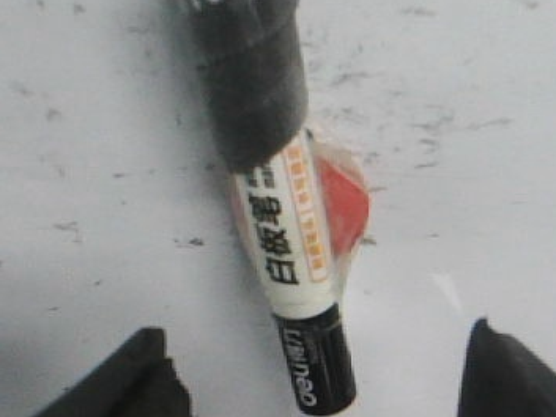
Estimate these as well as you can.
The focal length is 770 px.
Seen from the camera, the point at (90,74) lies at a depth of 16.2 centimetres.
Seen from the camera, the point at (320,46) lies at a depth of 15.6 centimetres.
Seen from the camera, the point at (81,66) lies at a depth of 16.1 centimetres.
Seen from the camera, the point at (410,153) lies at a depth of 16.7 centimetres.
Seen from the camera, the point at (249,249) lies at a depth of 15.9 centimetres.
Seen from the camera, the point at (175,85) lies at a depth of 16.2 centimetres.
